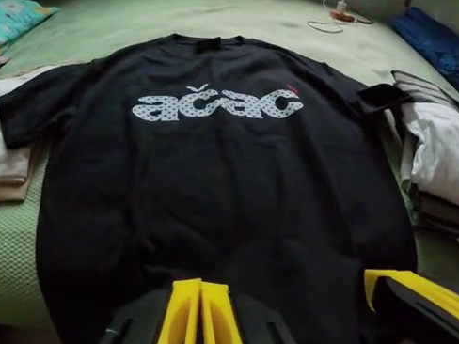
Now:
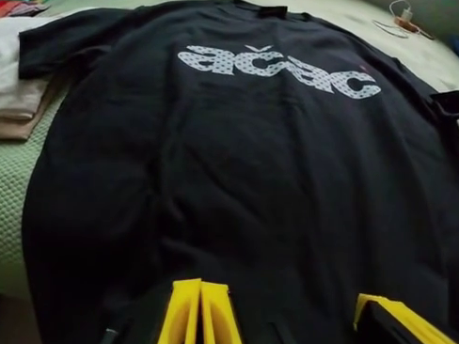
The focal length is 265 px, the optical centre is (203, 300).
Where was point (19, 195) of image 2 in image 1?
[29, 248]
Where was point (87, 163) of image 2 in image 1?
[79, 216]
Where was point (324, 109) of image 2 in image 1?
[254, 136]
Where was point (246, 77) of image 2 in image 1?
[189, 120]
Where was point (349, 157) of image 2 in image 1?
[275, 175]
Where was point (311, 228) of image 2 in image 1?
[248, 240]
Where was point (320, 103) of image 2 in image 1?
[251, 131]
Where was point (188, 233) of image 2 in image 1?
[161, 259]
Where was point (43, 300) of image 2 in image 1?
[63, 323]
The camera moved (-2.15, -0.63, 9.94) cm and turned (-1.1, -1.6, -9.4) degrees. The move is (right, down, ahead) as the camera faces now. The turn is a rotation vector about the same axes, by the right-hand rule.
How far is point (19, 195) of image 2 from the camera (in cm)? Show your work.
Same point in image 1: (29, 248)
Lens distortion: too large to triangulate
Depth ~ 24.6 cm
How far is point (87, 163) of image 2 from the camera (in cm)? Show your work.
Same point in image 1: (79, 216)
Lens distortion: too large to triangulate
Depth ~ 24.9 cm
